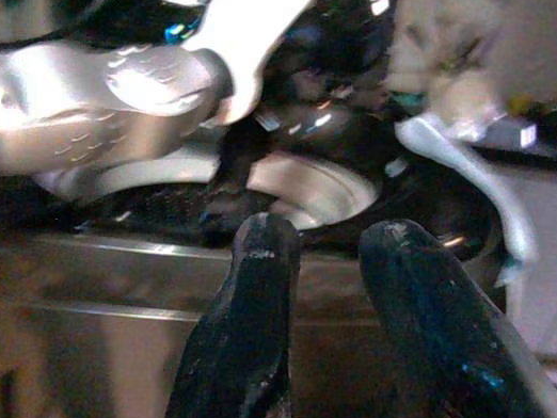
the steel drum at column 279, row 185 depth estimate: 81.4cm
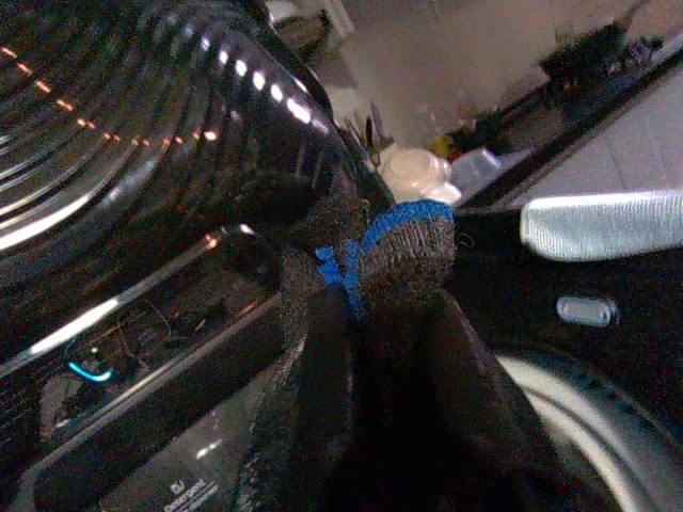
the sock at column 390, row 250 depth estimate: 6.6cm
